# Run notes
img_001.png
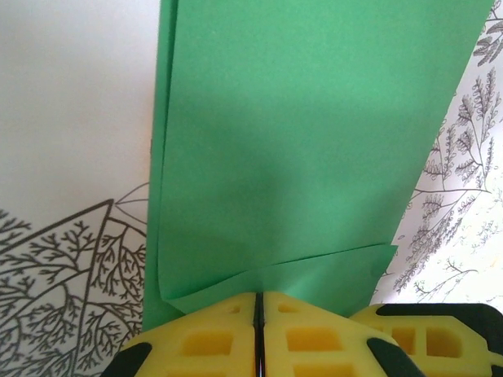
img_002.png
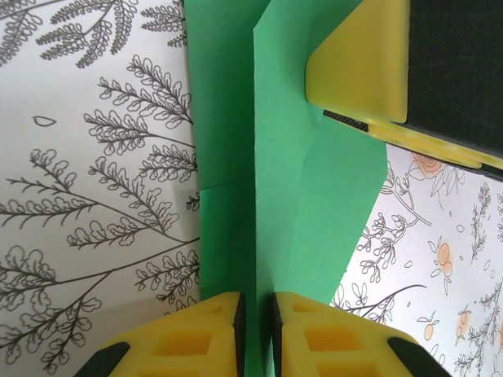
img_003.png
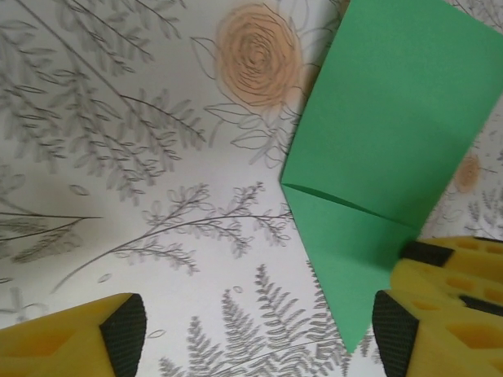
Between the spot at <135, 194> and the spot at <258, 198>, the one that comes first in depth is the spot at <135, 194>.
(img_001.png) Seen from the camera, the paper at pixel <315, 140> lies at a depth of 83 mm.
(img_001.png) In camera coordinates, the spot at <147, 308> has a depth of 73 mm.
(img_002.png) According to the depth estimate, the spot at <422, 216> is 164 mm from the camera.
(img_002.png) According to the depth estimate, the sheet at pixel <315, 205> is 118 mm from the camera.
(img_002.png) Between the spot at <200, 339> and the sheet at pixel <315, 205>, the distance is 65 mm.
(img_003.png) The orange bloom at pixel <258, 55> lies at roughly 128 mm from the camera.
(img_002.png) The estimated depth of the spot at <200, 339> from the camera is 71 mm.
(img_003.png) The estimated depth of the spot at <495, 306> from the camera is 118 mm.
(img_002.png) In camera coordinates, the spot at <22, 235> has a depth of 71 mm.
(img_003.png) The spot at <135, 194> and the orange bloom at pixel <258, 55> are 73 mm apart.
